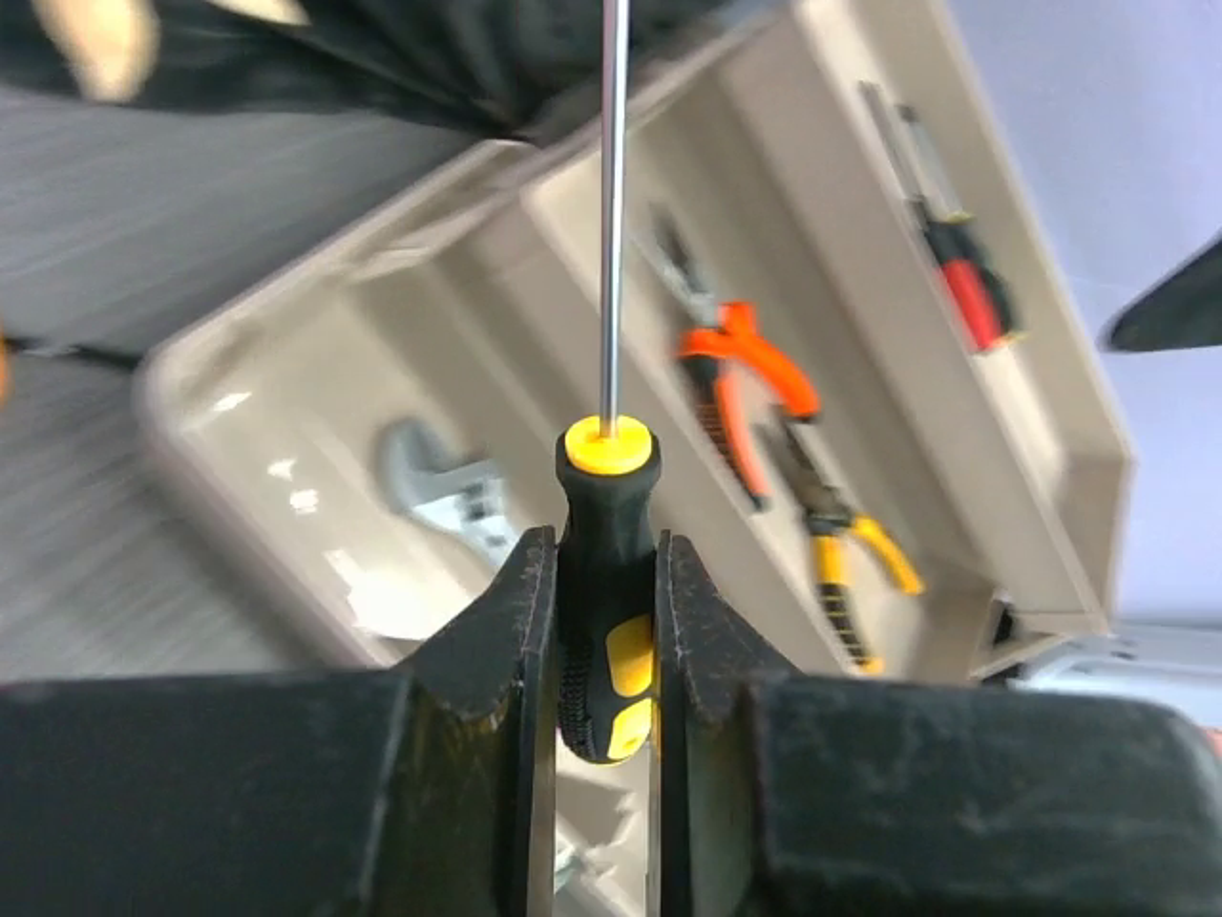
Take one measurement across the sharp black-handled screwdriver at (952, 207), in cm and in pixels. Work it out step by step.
Physical size ~ 15.8 cm
Edges: (899, 106), (1019, 334)
Apparent size = sqrt((1019 - 899)**2 + (334 - 106)**2) = 258 px
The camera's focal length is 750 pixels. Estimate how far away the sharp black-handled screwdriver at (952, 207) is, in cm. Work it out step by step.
Depth = focal length * physical size / apparent size = 750 * 15.8 / 258 = 45.9 cm
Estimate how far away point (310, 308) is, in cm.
35.5
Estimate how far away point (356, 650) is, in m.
0.289
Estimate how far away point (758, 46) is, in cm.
31.7
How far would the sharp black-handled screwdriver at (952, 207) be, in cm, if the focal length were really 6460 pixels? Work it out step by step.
Depth = focal length * physical size / apparent size = 6460 * 15.8 / 258 = 395.6 cm
